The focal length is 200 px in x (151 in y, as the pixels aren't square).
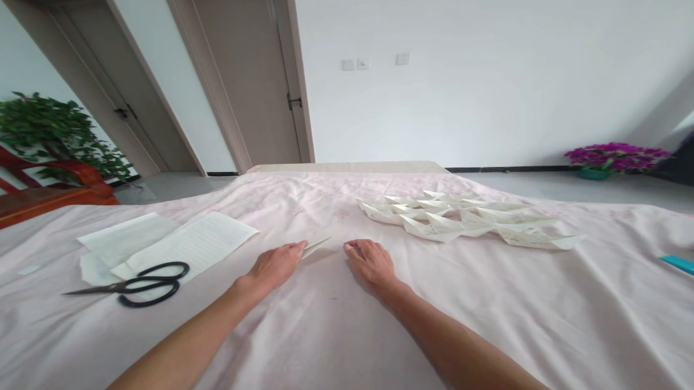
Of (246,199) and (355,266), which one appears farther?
(246,199)

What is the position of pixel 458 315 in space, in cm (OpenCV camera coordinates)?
(17.2, 25.1, 33.5)

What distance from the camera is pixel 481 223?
522 mm

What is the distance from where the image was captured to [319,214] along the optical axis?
1.996 feet

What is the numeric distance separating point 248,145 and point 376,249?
224.7 centimetres

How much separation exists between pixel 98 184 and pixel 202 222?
5.851 feet

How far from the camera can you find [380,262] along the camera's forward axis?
374mm

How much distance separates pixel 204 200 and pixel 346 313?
2.291ft

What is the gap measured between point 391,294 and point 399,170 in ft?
2.478

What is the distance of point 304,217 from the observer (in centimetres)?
58.9

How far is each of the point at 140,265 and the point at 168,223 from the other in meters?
0.192

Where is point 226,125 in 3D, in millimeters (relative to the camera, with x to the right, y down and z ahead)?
(-1169, -893, 1773)

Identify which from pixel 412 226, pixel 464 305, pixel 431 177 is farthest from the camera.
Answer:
pixel 431 177

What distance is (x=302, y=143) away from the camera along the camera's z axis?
2.107 meters

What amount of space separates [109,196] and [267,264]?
219.3 centimetres

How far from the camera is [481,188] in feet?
2.728

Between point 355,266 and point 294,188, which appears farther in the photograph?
point 294,188

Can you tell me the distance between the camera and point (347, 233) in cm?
52.9

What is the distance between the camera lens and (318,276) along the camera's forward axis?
1.304 ft

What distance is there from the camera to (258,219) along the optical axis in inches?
22.82

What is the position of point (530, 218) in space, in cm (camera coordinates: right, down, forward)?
(46.1, 7.9, 55.9)

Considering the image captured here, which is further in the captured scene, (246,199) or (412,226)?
(246,199)

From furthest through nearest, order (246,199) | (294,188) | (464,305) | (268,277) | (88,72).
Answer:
(88,72) > (294,188) > (246,199) > (464,305) > (268,277)
